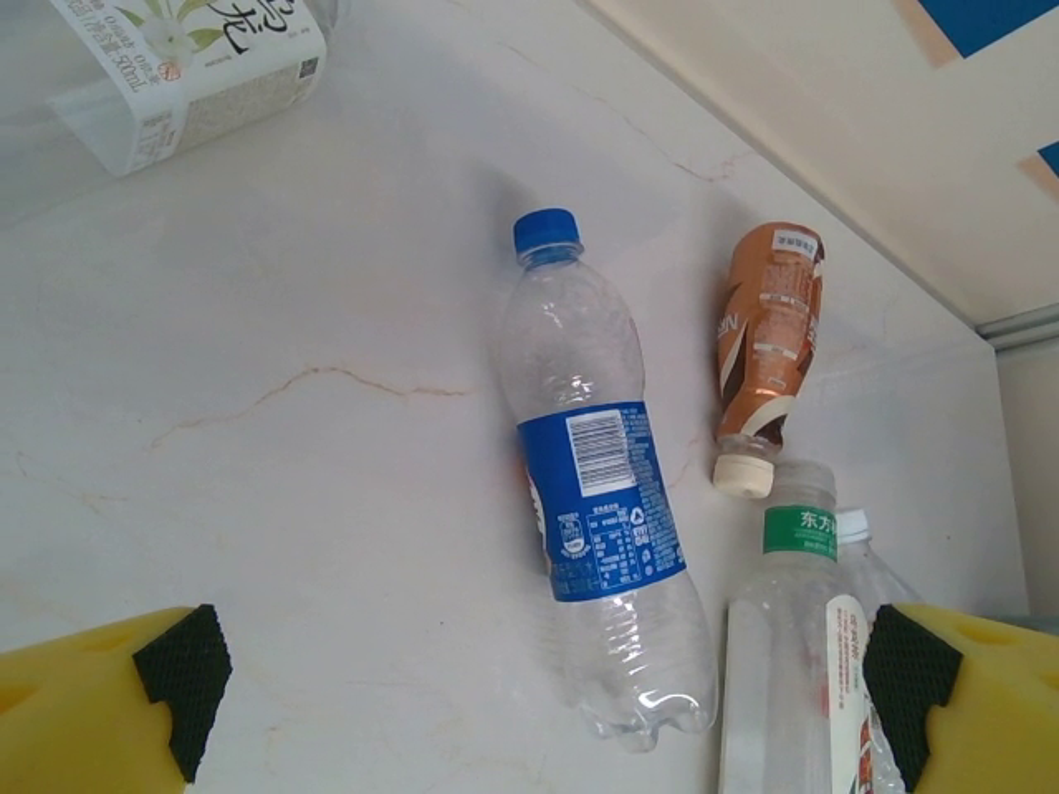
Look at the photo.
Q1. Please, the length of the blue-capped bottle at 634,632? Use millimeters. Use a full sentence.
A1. The longest side of the blue-capped bottle at 634,632 is approximately 223 mm.

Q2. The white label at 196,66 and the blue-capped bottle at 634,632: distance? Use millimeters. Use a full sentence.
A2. From the white label at 196,66 to the blue-capped bottle at 634,632 it is 255 mm.

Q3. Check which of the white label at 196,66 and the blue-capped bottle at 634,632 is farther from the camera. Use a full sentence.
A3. Of the white label at 196,66 and the blue-capped bottle at 634,632, the one with the larger depth is the blue-capped bottle.

